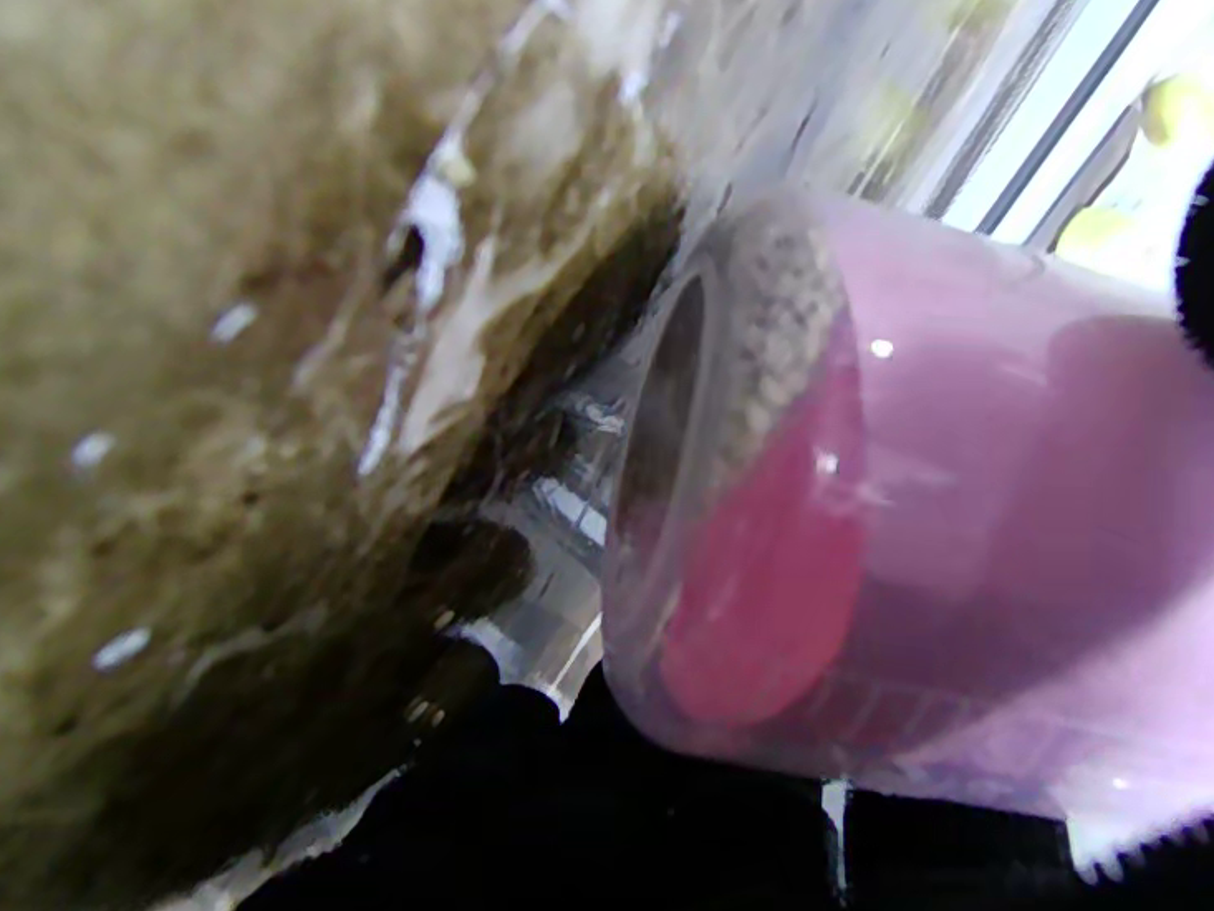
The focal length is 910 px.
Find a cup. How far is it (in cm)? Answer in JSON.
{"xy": [939, 514], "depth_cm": 8.0}
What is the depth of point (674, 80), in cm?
8.0
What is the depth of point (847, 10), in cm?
11.1
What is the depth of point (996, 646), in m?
0.085
